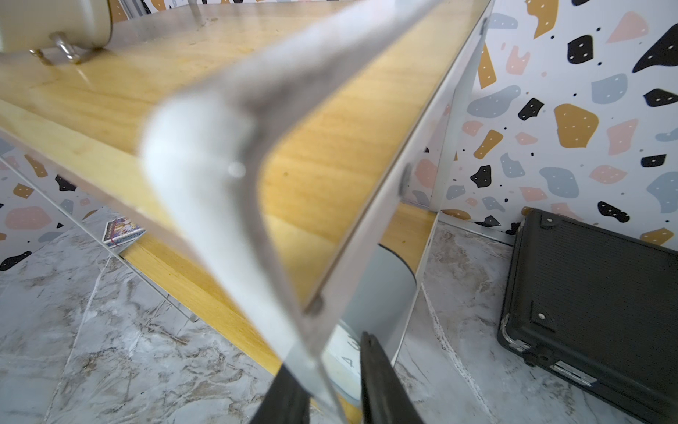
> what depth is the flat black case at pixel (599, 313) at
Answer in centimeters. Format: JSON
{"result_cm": 28.7}
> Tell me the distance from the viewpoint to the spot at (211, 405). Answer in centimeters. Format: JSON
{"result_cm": 30.9}
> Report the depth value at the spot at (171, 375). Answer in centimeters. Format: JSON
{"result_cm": 33.4}
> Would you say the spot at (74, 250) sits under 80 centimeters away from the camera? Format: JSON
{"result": true}
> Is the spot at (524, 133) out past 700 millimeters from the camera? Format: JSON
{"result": false}
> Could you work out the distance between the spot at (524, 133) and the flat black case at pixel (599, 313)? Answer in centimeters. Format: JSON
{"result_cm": 22.5}
